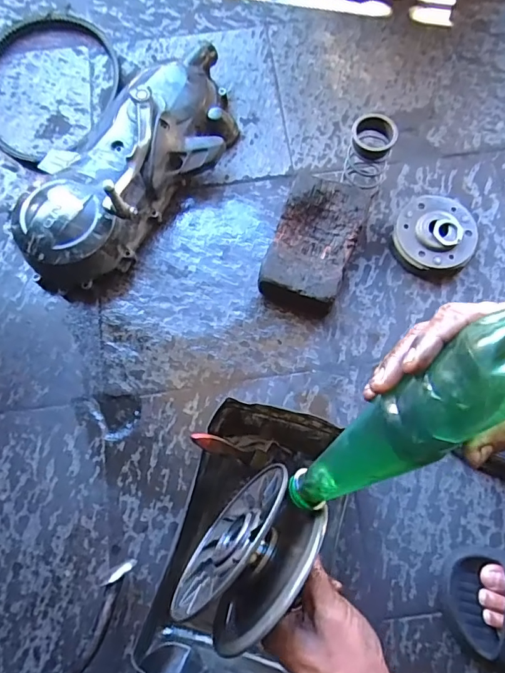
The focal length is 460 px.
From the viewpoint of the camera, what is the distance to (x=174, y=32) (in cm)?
77.0

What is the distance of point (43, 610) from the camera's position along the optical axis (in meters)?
0.542

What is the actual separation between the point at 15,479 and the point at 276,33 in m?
0.772

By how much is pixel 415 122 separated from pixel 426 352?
56.9cm

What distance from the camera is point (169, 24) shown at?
30.44 inches

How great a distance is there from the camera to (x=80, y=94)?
2.440 feet

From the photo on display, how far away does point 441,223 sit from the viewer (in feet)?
2.006

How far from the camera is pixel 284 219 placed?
2.036 feet

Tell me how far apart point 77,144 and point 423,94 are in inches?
21.35

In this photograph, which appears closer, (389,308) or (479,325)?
(479,325)

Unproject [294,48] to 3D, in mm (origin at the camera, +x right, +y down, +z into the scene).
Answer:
(70, -471, 752)

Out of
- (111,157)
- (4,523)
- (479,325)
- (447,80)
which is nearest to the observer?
(479,325)

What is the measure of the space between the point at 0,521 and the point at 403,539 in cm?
48.3

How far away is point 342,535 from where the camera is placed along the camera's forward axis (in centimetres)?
54.7

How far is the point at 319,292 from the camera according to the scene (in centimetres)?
58.0

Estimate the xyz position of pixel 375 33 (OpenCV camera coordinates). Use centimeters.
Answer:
(20.4, -50.0, 75.2)

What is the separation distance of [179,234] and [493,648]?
0.628m

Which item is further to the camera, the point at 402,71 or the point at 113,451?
the point at 402,71

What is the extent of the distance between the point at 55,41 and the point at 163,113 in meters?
0.305

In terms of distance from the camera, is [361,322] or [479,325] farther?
[361,322]

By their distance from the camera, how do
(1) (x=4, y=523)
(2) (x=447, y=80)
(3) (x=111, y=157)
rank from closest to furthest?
(1) (x=4, y=523) → (3) (x=111, y=157) → (2) (x=447, y=80)

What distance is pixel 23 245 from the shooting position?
1.958 feet

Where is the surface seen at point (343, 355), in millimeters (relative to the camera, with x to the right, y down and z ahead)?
(122, 25, 609)
